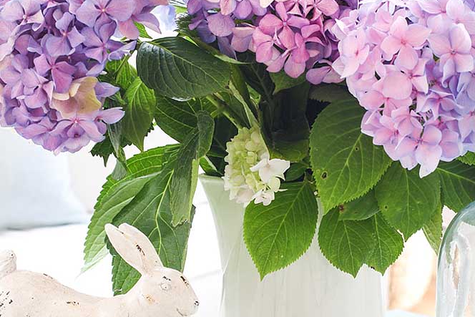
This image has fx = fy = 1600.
Prompt: Need depth of the green hydrangea leaf seen at [121, 197] from the camera.
Response: 1.25 m

